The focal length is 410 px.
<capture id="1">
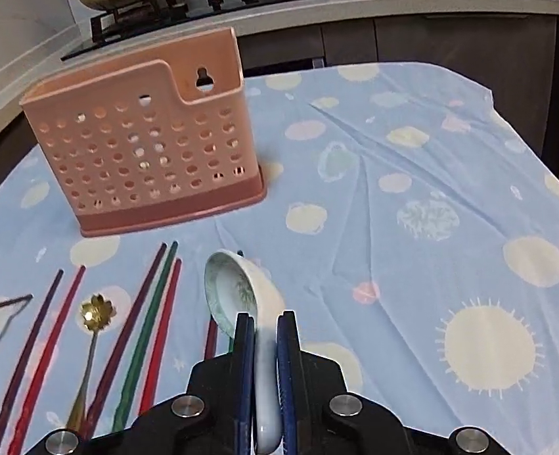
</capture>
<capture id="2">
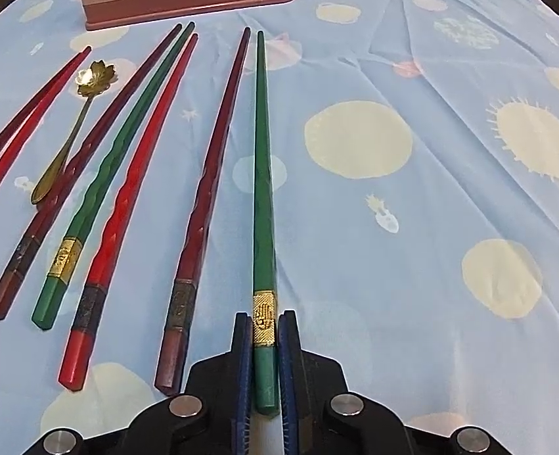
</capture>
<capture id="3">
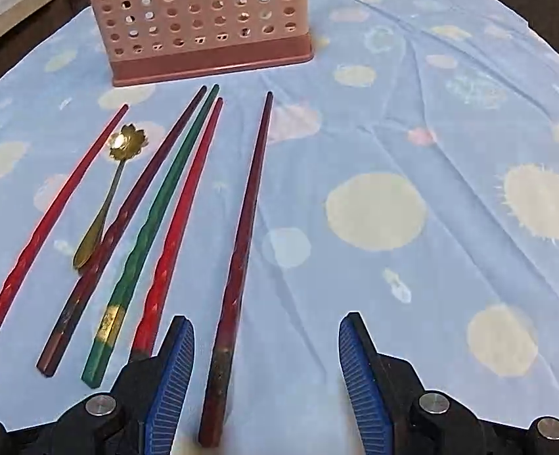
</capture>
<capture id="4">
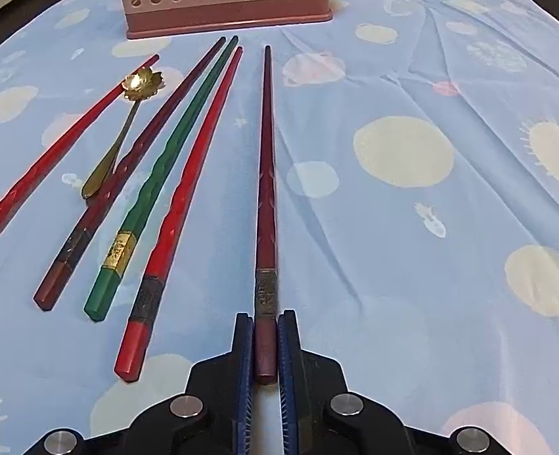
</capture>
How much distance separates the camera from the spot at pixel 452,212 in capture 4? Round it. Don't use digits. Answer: seven inches
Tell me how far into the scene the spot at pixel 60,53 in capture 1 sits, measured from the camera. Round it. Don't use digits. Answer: forty inches
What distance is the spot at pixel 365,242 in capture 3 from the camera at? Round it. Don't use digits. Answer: eight inches
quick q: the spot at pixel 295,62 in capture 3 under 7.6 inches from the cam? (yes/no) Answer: no
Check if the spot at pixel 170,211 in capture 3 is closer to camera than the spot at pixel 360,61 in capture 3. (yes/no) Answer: yes
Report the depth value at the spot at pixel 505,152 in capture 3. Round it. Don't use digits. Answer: nine inches
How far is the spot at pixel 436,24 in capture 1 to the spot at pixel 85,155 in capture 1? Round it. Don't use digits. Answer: thirty-two inches
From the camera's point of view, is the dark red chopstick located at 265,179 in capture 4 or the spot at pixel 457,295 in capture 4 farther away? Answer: the dark red chopstick located at 265,179 in capture 4
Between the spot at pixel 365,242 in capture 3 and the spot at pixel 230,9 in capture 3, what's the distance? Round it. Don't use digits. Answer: nine inches
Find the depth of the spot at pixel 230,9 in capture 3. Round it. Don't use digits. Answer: eleven inches
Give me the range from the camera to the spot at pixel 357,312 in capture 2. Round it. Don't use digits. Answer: five inches
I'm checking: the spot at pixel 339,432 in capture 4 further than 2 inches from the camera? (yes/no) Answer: yes
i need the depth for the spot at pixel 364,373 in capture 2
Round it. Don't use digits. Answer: five inches
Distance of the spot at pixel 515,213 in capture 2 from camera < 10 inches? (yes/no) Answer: yes
